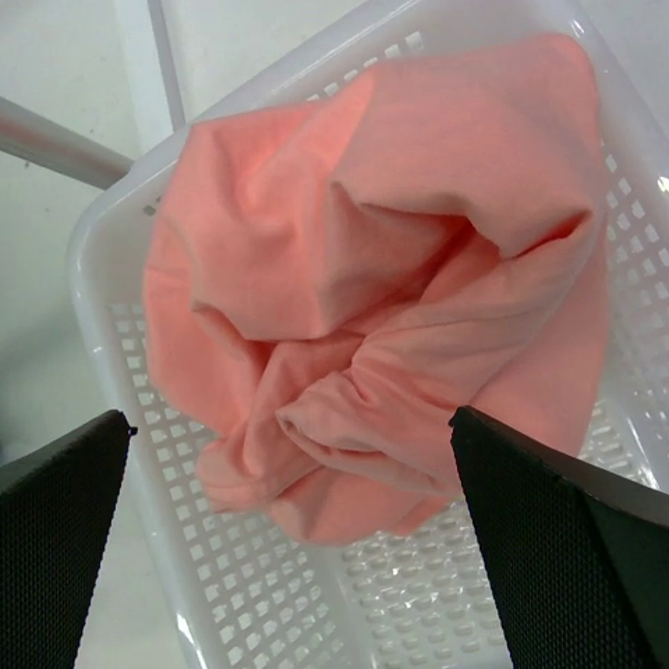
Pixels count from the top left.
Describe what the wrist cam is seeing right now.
A crumpled salmon-pink piece of fabric, possibly a garment, sits in a white plastic basket with perforated sides and bottom. Two black gripper fingers come in from the lower left and lower right. The basket is on a pale surface, with a grey metallic bar at the upper left.
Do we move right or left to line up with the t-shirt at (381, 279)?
right
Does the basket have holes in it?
Yes, lots of small ones.
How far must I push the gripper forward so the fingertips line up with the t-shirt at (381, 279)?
about 0.073 m
